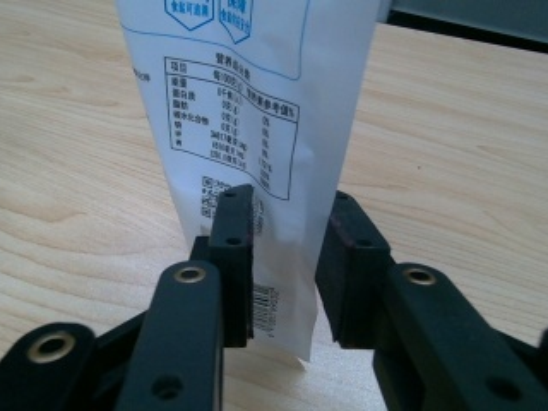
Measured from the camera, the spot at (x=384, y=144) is 25 cm away.
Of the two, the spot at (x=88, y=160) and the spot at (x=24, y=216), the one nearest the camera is the spot at (x=24, y=216).
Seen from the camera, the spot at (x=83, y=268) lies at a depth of 18 cm.
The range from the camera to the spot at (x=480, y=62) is 34 cm.
